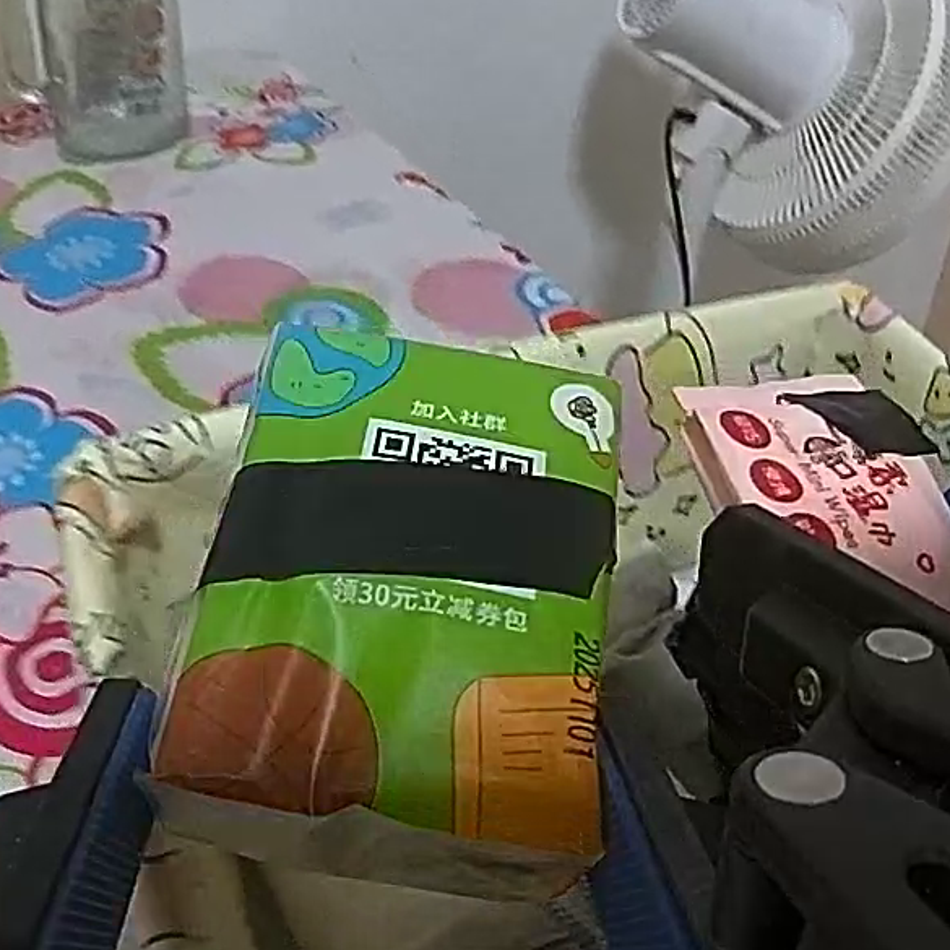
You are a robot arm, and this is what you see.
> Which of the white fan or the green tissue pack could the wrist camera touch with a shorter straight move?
the green tissue pack
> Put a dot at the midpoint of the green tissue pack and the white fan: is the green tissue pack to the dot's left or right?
left
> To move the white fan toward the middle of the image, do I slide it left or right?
left
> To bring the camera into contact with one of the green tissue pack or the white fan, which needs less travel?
the green tissue pack
